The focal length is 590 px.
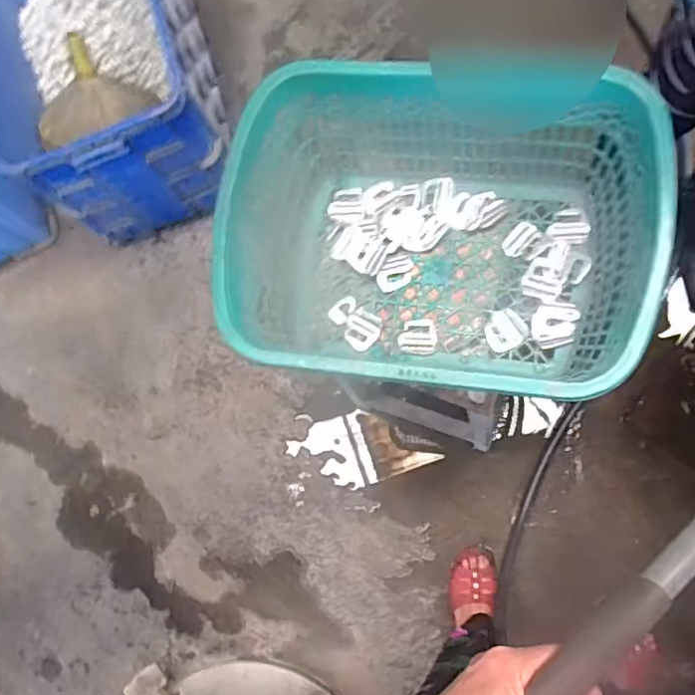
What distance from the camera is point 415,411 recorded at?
1.217 m

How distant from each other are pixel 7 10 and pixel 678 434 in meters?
1.784

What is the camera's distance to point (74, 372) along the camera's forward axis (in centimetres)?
156.5

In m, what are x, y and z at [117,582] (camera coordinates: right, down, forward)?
(-0.563, 0.584, 1.412)

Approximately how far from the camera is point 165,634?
4.491 feet

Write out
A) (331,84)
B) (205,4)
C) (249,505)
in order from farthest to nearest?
(205,4)
(249,505)
(331,84)

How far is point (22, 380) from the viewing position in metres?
1.588

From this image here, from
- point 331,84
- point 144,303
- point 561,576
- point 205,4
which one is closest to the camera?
point 331,84

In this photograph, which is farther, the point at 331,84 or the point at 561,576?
the point at 561,576

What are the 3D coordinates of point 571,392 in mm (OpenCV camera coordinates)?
(216, 46, 563)

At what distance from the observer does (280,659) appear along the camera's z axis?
129.7cm

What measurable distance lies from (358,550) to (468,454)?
337 millimetres

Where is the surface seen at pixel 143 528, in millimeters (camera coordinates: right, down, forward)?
(-503, 454, 1439)

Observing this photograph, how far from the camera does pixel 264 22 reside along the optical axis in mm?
1695

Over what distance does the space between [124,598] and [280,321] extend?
1026 mm

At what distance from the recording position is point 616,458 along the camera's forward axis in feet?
4.177

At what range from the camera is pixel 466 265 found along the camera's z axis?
30.90 inches

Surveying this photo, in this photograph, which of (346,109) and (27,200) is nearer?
(346,109)

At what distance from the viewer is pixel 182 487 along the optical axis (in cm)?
143.6

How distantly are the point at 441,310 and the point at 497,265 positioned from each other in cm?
9.1

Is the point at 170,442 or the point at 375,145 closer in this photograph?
the point at 375,145

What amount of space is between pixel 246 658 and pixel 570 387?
1102 millimetres

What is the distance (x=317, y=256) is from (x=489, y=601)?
2.738 feet
